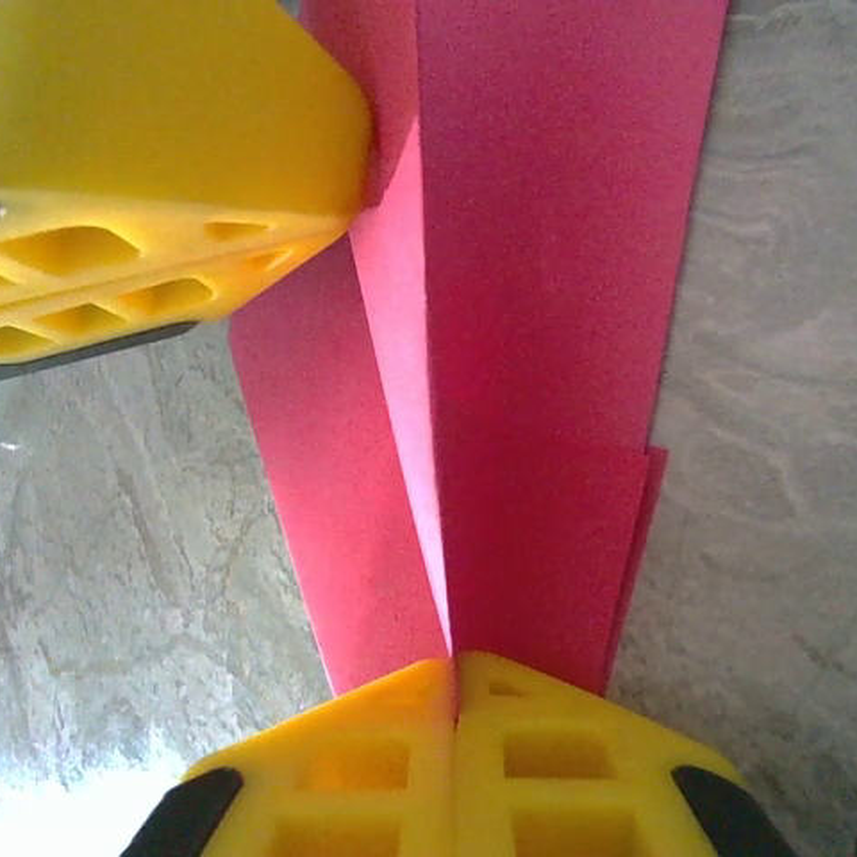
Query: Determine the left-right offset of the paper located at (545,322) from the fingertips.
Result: 11 millimetres right or so.
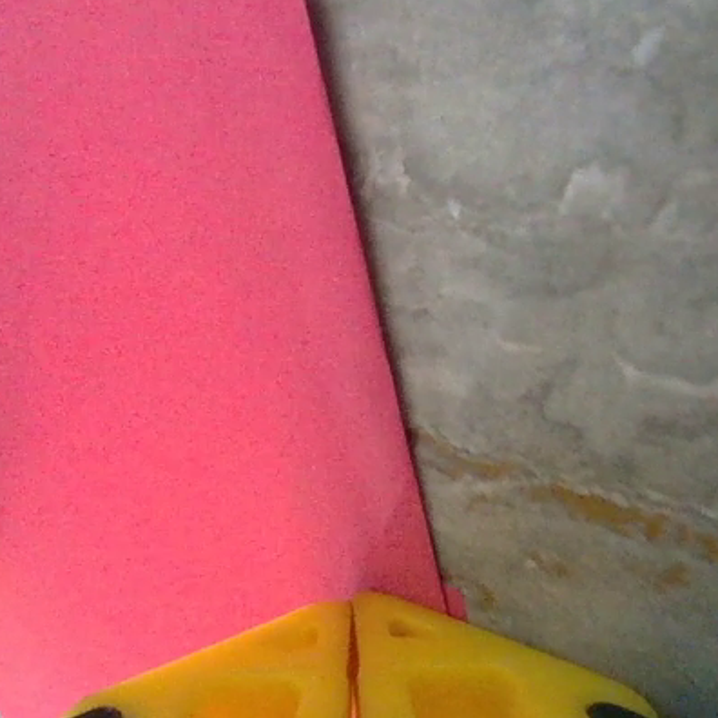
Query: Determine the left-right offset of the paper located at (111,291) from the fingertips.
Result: 33 millimetres left or so.
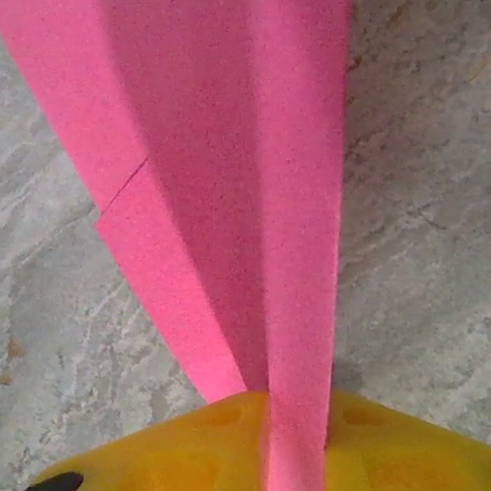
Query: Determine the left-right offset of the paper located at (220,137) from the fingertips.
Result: 13 millimetres left or so.
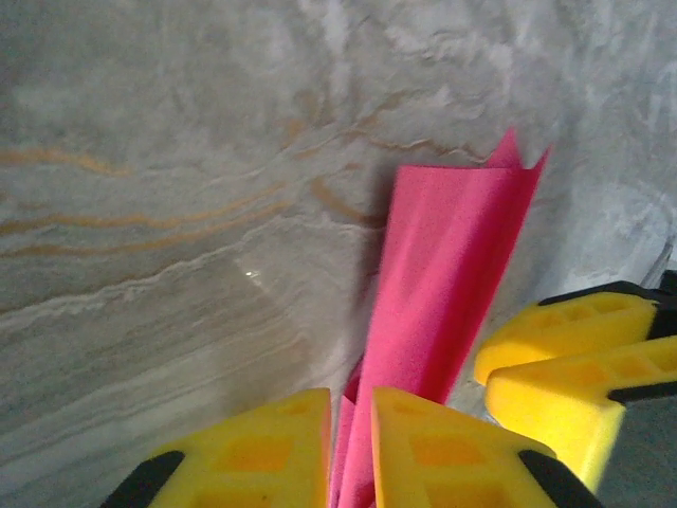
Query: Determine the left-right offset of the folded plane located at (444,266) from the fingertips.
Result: 27 millimetres right or so.
